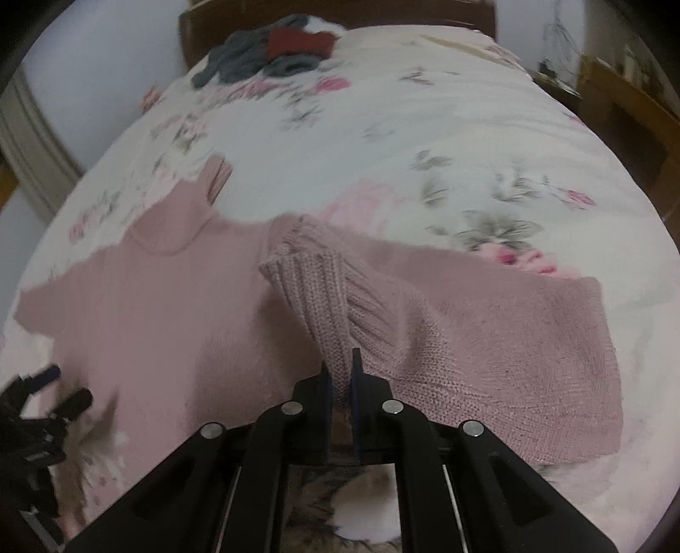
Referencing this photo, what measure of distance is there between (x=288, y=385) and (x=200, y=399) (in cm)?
7.5

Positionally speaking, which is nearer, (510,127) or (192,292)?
(192,292)

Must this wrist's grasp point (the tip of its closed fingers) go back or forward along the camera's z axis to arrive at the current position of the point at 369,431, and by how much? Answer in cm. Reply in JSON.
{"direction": "back", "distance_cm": 5.8}

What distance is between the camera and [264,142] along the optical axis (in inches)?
13.73

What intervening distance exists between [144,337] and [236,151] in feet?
1.039

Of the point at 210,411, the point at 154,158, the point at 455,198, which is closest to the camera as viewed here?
the point at 210,411

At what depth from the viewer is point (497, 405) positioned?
111mm

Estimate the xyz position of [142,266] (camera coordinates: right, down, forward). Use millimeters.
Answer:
(-251, -29, 260)

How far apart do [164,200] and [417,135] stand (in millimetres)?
373

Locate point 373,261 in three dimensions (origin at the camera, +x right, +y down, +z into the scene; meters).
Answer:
(0.025, -0.020, 0.193)

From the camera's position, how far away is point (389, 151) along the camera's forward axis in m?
0.264

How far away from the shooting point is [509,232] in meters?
0.178

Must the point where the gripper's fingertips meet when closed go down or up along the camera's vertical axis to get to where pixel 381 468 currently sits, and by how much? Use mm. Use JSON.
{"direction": "down", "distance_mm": 52}

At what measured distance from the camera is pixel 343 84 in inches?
16.75

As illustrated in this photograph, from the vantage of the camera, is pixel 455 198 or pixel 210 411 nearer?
pixel 210 411

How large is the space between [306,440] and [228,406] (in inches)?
4.68

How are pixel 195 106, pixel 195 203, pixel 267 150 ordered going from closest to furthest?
pixel 195 203 → pixel 267 150 → pixel 195 106

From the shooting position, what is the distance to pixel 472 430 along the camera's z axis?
64 millimetres

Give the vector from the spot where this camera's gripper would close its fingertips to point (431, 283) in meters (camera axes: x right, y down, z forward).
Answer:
(0.062, -0.041, 0.042)

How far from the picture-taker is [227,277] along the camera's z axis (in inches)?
8.60

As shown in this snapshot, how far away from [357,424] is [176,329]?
0.658ft

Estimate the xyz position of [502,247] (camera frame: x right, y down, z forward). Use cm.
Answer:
(12.7, -3.2, 17.2)

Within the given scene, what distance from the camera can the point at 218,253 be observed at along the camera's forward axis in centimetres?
23.7

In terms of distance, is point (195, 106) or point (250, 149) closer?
point (250, 149)

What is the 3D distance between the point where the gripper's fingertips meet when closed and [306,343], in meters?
0.047

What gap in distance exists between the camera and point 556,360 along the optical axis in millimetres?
117

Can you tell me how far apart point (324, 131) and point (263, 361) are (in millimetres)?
316
